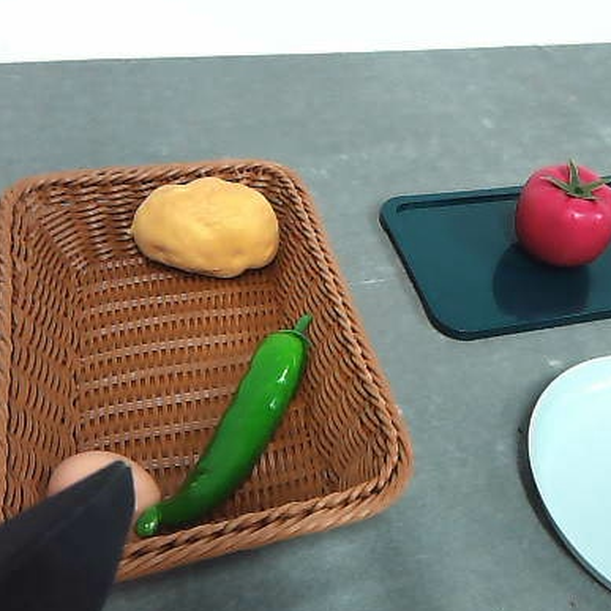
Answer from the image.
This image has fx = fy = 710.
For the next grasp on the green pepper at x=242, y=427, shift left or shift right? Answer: Left.
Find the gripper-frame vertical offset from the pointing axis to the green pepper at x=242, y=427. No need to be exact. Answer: Down by 5 inches.
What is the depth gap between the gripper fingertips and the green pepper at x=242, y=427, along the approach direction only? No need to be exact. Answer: 9 inches.
